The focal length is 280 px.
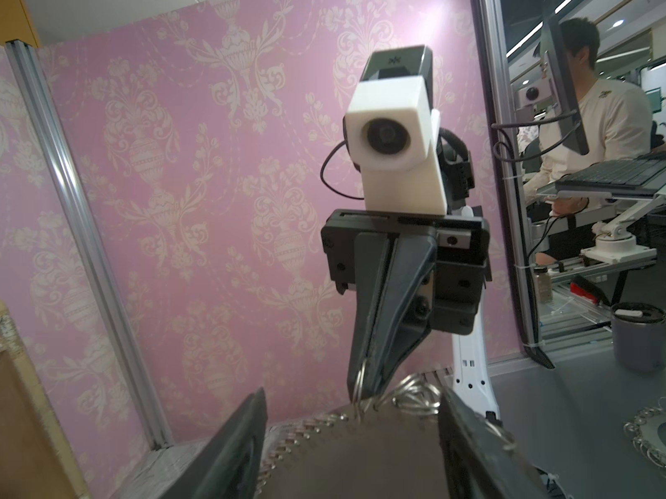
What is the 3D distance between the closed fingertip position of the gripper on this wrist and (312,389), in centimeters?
74.2

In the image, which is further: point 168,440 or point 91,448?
point 168,440

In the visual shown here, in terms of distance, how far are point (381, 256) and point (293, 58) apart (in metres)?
0.631

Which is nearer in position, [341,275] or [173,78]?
[341,275]

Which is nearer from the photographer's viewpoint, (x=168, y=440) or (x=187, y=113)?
(x=187, y=113)

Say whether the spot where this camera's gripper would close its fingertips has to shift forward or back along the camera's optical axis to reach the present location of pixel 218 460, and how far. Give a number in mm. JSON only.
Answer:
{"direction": "back", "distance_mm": 26}

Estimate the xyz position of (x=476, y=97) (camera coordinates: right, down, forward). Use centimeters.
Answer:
(32.2, -31.8, 60.2)

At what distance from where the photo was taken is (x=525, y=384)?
0.603m

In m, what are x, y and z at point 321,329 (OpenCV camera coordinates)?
(-0.028, 0.195, 0.741)

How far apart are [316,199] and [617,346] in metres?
0.734

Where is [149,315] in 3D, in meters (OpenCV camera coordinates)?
(-0.476, 0.161, 0.768)

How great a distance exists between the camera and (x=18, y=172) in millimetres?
622

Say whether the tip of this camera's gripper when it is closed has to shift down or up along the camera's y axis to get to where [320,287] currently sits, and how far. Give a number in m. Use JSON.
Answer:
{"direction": "down", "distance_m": 0.042}

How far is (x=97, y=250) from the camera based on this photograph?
0.725 metres

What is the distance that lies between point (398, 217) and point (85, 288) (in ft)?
2.727

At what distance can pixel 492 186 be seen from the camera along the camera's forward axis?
0.631 meters

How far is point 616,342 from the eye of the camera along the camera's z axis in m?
0.572

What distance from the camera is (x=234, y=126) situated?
0.664 metres

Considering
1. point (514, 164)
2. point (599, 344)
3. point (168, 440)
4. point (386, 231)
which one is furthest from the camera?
point (168, 440)

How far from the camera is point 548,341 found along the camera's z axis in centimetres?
70.8

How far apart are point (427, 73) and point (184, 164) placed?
705 mm

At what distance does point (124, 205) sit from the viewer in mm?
720

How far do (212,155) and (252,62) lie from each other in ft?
0.707

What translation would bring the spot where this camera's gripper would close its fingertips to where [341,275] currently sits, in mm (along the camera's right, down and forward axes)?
(1, -32, 105)

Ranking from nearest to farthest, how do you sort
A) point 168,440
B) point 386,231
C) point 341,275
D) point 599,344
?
point 386,231 < point 341,275 < point 599,344 < point 168,440

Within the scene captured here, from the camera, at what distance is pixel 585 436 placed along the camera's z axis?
1.522 feet

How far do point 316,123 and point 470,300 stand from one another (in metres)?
0.578
